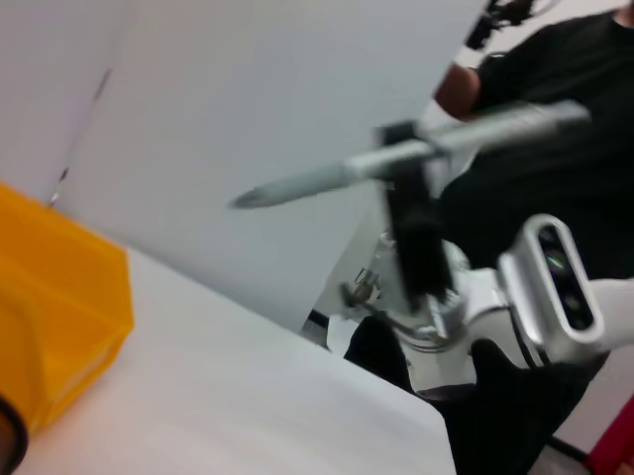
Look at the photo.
Operator: What's farther from the viewpoint: point (x=626, y=233) or point (x=102, y=293)?
Robot: point (x=626, y=233)
Operator: i need the depth for point (x=286, y=443)
Robot: approximately 603 mm
Operator: Please tell me the depth of point (x=416, y=451) as seen from the camera.
Robot: approximately 709 mm
